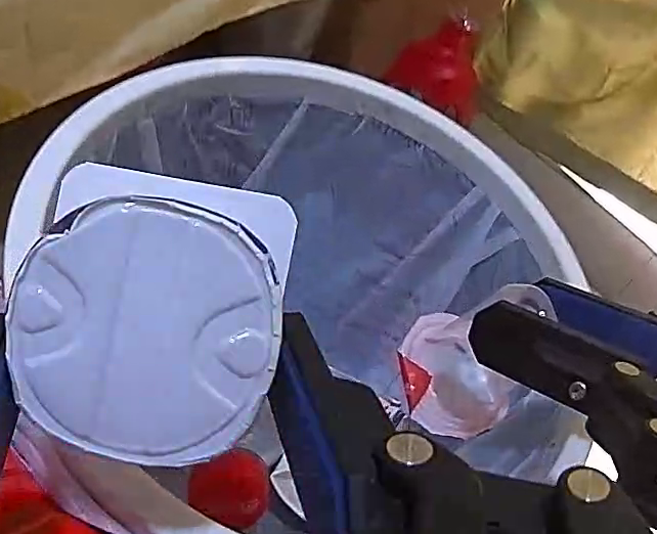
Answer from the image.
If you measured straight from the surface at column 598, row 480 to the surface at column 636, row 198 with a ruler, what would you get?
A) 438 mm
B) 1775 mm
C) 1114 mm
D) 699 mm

C

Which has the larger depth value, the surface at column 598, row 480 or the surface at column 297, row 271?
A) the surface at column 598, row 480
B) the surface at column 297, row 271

B

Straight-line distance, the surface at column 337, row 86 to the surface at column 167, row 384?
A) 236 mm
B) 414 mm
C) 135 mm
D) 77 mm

A

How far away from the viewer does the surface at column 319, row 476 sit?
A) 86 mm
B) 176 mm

A

